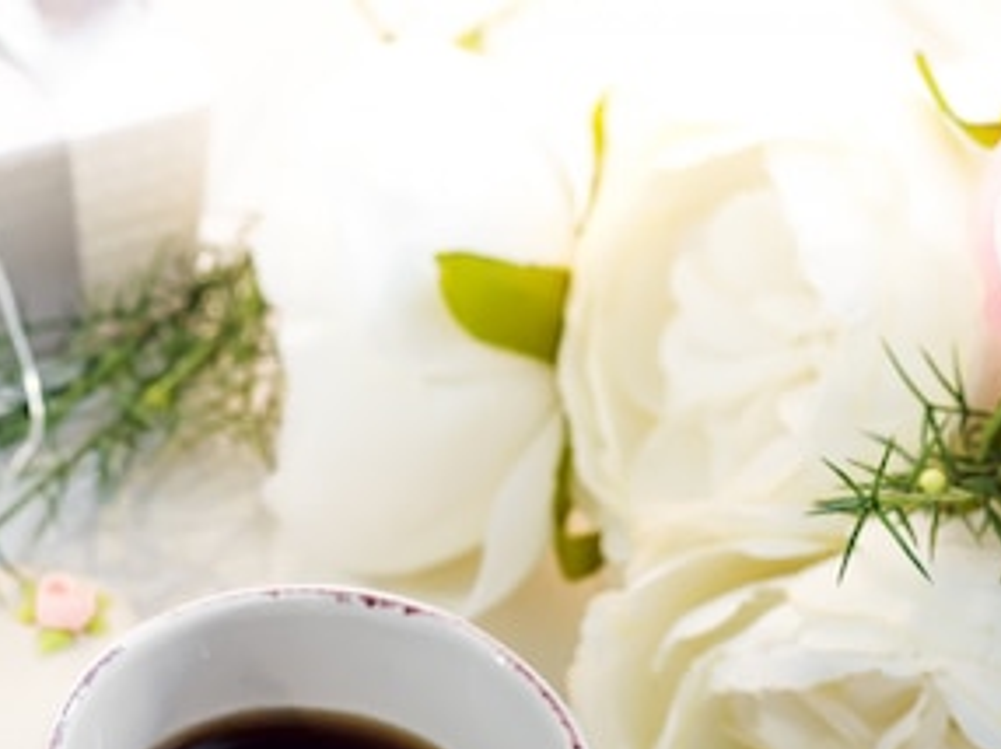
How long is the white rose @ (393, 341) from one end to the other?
About 9.3 centimetres.

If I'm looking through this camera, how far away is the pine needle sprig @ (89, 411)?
About 76.6 centimetres.

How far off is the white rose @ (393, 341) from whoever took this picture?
About 66.7 centimetres.

